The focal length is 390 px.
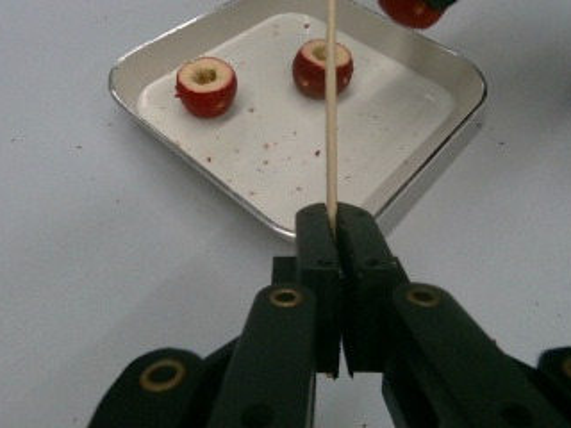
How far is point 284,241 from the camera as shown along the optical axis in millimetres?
162

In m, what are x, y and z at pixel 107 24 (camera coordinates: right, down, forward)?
(-0.111, -0.119, 0.241)

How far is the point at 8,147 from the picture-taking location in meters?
0.184

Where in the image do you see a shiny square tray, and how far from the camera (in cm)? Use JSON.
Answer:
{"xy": [268, 152], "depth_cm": 18.5}

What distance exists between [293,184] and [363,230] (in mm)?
98

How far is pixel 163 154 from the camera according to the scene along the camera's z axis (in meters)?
0.185

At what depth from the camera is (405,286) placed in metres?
0.064

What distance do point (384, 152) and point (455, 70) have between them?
7.0 cm

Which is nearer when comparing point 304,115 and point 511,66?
point 304,115

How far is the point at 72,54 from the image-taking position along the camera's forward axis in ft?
0.733

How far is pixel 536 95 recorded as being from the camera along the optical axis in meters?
0.223

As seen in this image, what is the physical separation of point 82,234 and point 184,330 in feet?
0.201

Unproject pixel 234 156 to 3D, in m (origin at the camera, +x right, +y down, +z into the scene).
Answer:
(-0.024, -0.027, 0.182)

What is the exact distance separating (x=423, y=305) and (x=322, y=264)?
19mm

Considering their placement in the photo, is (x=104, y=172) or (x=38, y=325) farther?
(x=104, y=172)

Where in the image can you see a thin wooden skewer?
[331, 107]

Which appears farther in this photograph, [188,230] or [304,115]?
[304,115]

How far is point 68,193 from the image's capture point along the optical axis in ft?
0.560

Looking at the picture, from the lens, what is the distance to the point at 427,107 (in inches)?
8.18
